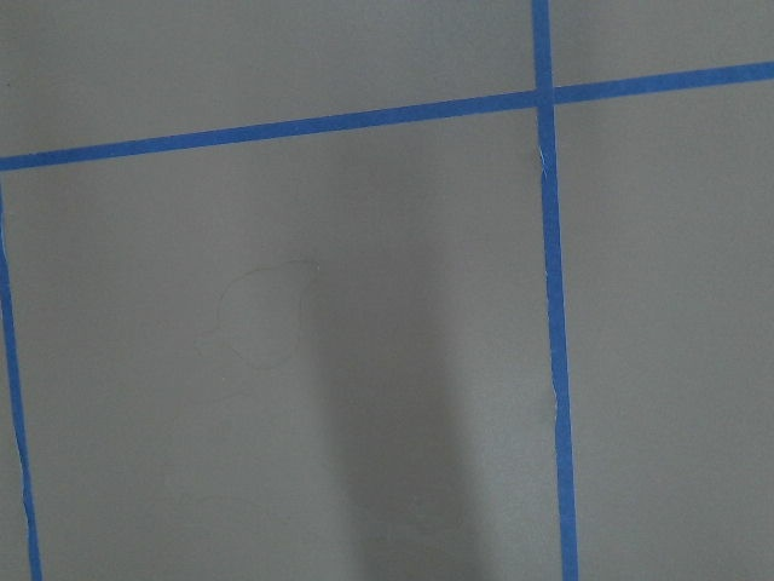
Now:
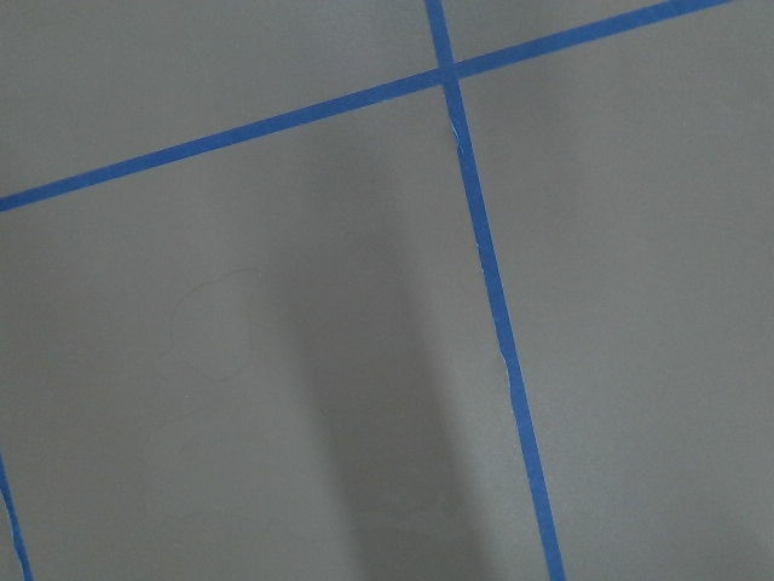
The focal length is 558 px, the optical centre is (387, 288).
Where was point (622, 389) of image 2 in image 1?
[668, 439]
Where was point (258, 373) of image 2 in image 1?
[301, 367]
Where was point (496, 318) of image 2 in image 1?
[553, 350]
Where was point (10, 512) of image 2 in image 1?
[24, 467]
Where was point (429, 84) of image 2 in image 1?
[524, 104]
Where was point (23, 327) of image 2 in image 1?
[66, 284]
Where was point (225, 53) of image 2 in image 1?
[318, 40]
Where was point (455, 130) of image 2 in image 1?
[542, 155]
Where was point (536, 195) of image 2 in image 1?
[614, 233]
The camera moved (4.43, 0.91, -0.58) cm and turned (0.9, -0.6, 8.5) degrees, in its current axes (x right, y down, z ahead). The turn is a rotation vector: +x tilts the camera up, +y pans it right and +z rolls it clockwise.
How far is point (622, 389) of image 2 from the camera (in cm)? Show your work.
Match in image 1: (668, 439)
Lens distortion: small
Corrected for the turn = (668, 439) rotated by (-0.9, 0.6, -8.5) degrees = (697, 405)
Disparity in x = 697 − 622 = 75 px
Pixels from centre = 697 − 387 = 310 px
Depth = (focal length × move right − pixels from centre × move ahead) / disparity = (558 × 4.43 − 310 × (-0.58)) / 75 = (2471.94 − (-179.8)) / 75 = 2651.74 / 75 = 35.4 cm
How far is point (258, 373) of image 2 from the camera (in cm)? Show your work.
Match in image 1: (301, 367)
Lens distortion: small
Corrected for the turn = (301, 367) rotated by (-0.9, 0.6, -8.5) degrees = (320, 387)
Disparity in x = 320 − 258 = 62 px
Pixels from centre = 320 − 387 = -67 px
Depth = (focal length × move right − pixels from centre × move ahead) / disparity = (558 × 4.43 − (-67) × (-0.58)) / 62 = (2471.94 − 38.86) / 62 = 2433.08 / 62 = 39.2 cm
